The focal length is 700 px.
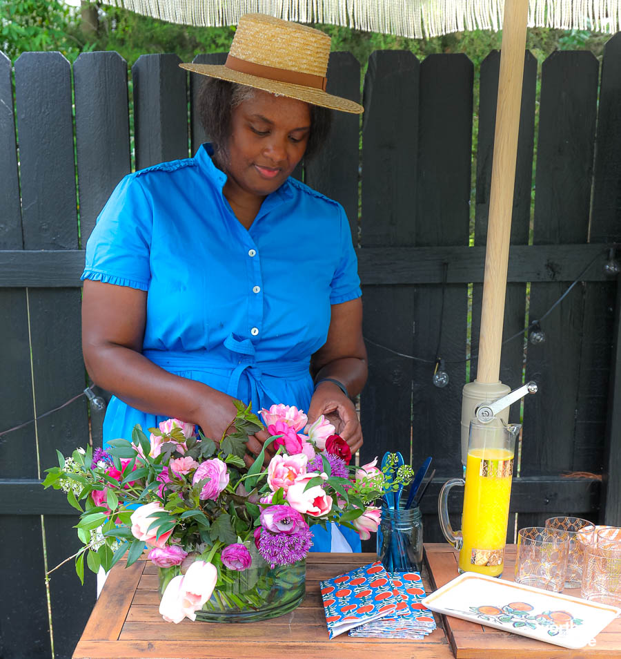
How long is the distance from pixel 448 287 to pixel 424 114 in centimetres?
60

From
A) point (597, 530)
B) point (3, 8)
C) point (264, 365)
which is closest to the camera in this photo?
point (597, 530)

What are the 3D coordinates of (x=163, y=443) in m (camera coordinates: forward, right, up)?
(1.20, -0.25, -0.20)

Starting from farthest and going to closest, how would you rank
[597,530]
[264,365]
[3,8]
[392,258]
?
1. [3,8]
2. [392,258]
3. [264,365]
4. [597,530]

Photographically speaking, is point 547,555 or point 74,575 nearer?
point 547,555

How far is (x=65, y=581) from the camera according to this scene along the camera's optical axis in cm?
256

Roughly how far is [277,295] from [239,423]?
0.60m

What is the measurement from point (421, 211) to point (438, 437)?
2.68 ft

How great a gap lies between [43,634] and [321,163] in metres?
1.98

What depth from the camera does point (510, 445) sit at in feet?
4.61

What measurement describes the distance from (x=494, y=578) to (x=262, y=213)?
3.36ft

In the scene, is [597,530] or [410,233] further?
[410,233]

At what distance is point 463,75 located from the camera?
7.77ft

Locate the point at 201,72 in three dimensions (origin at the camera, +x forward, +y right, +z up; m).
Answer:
(1.68, -0.26, 0.61)

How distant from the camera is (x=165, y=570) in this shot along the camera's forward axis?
1.17m

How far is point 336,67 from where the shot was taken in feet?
7.68

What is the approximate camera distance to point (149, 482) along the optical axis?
1137mm

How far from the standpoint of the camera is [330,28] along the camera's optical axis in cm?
498

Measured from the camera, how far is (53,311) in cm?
242

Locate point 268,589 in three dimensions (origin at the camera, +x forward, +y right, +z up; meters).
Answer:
(1.22, -0.07, -0.45)

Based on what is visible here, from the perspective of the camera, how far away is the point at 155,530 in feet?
3.54

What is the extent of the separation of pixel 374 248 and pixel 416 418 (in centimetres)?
64

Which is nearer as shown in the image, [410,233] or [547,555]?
[547,555]
